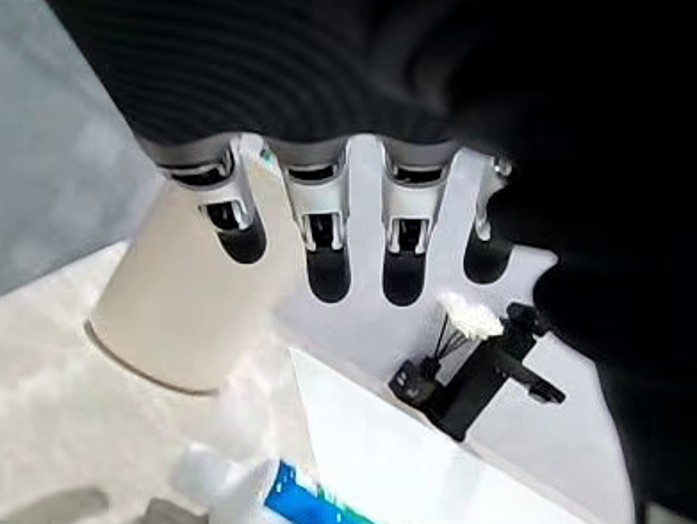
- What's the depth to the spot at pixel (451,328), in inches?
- 25.4 in
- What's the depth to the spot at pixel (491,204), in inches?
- 2.8 in
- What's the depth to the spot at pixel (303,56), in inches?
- 2.6 in
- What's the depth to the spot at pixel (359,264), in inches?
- 25.1 in
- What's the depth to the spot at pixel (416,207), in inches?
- 5.3 in
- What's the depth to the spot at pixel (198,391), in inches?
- 11.9 in
